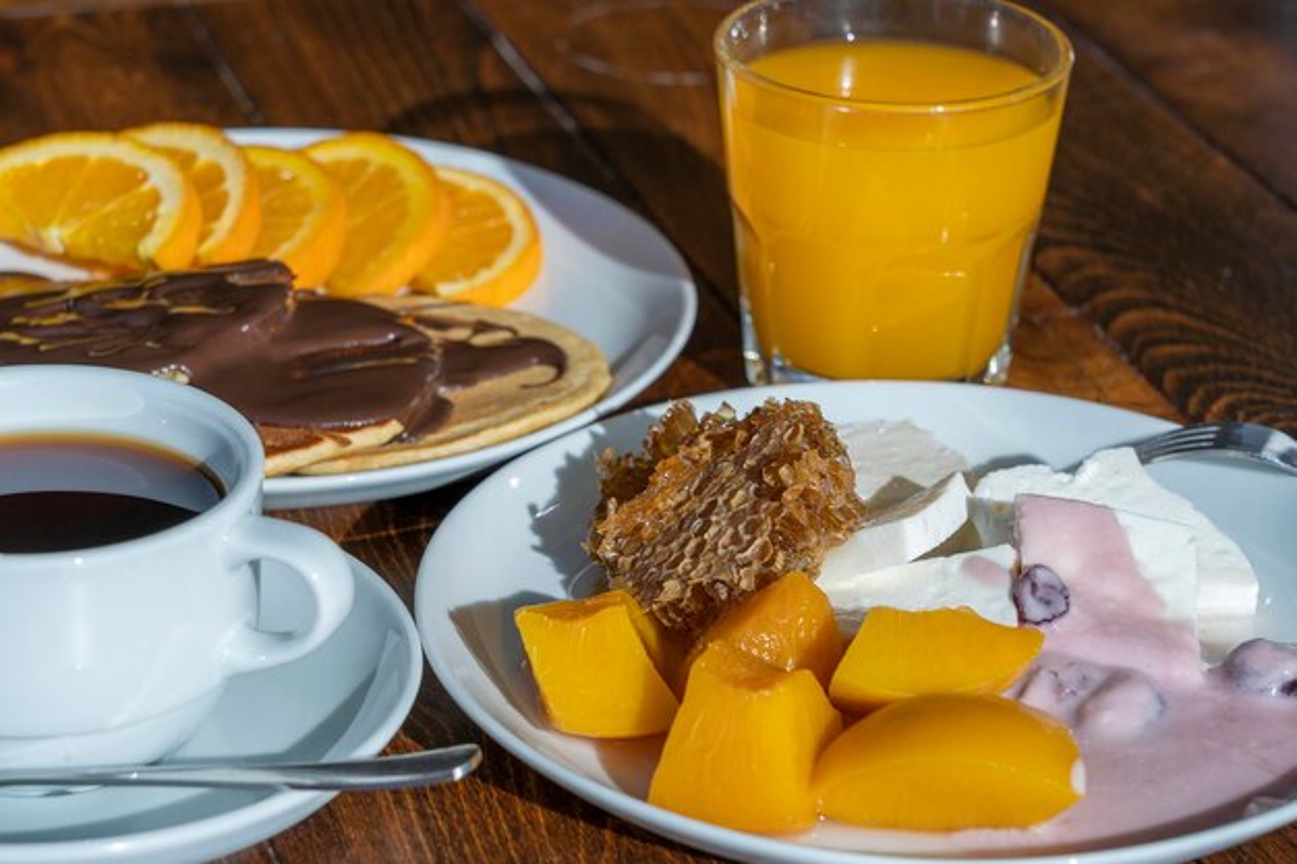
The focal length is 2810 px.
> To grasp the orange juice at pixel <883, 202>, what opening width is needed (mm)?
Looks like 80 millimetres.
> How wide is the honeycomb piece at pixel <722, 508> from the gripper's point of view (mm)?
About 59 millimetres, judging by the image.
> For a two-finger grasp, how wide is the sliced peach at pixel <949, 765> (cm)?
Close to 2.6 centimetres.
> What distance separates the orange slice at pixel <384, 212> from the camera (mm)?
It's 787 millimetres away.
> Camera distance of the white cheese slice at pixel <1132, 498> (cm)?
About 63.0 centimetres.
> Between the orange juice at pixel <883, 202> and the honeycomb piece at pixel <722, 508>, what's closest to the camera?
The closer one is the honeycomb piece.
